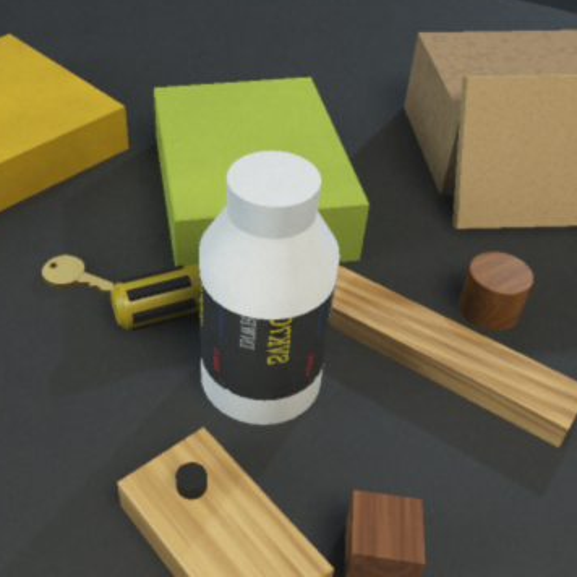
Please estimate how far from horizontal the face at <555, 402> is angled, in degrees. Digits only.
0
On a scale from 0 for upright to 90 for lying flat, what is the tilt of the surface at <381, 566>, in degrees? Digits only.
1
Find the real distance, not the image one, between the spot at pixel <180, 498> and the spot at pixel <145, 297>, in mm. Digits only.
92
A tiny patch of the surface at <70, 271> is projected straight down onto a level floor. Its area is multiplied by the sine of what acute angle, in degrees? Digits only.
89
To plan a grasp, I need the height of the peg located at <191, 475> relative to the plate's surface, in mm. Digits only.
6
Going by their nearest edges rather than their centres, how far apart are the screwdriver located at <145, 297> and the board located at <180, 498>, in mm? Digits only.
61
